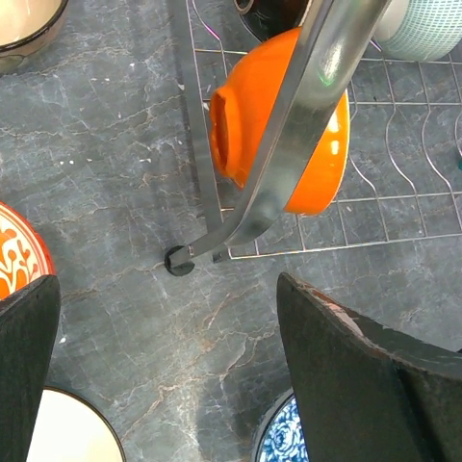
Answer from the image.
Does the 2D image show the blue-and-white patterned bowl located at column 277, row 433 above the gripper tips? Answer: No.
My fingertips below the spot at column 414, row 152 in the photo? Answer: Yes.
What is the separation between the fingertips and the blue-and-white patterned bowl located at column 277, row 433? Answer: Measured at the fingertips, my distance to the blue-and-white patterned bowl located at column 277, row 433 is 198 mm.
